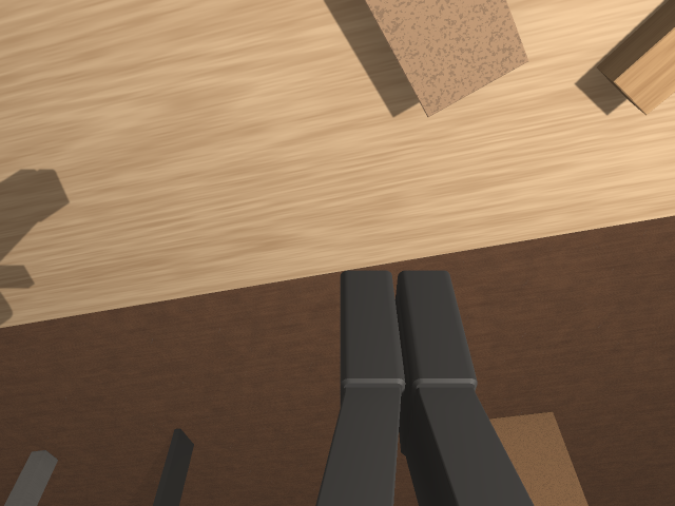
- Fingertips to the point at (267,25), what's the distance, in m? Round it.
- The point at (267,25) is 0.29 m away.
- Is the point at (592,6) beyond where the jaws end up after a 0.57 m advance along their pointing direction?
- No
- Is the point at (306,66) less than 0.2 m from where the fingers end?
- No
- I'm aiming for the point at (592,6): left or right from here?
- Right for the point at (592,6).
